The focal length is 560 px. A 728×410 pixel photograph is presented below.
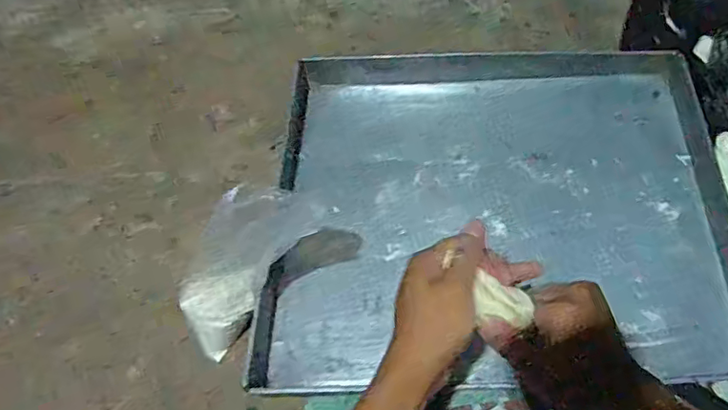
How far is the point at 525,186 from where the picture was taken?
0.678 metres

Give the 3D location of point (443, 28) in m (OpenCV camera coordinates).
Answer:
(0.121, -0.268, 0.820)

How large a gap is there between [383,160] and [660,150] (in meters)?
0.360

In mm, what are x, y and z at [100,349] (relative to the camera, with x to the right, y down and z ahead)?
(-272, 150, 662)

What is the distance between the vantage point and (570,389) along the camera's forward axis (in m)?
0.549

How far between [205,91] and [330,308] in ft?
1.253

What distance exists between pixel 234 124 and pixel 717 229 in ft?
2.079

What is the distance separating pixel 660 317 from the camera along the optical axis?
58.0cm

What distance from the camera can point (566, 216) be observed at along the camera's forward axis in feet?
2.136

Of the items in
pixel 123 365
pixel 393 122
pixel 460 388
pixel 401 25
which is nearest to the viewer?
pixel 460 388

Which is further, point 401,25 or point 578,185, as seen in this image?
point 401,25

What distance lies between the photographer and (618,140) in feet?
2.241

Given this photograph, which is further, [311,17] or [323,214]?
[311,17]

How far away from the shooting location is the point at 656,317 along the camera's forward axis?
1.907ft

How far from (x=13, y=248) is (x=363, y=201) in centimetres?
39.9

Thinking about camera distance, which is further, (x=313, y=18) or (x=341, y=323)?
(x=313, y=18)

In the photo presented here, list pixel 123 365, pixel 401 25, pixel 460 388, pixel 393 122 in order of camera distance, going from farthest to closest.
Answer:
pixel 401 25 > pixel 393 122 > pixel 123 365 > pixel 460 388

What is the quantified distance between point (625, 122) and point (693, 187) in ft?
0.408

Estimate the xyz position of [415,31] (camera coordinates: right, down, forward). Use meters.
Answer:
(0.080, -0.266, 0.832)

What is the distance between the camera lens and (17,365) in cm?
64.3

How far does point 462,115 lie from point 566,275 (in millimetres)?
257

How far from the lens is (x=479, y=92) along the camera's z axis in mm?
748

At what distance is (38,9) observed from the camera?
0.933m
